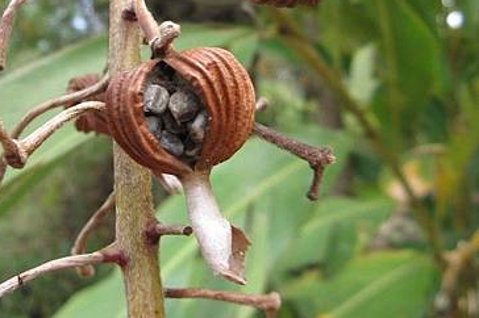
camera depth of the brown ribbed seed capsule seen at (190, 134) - 7 in.
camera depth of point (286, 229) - 18 in.
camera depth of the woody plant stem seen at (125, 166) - 7 in.
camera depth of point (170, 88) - 7 in.
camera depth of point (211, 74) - 7 in.
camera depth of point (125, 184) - 7 in.
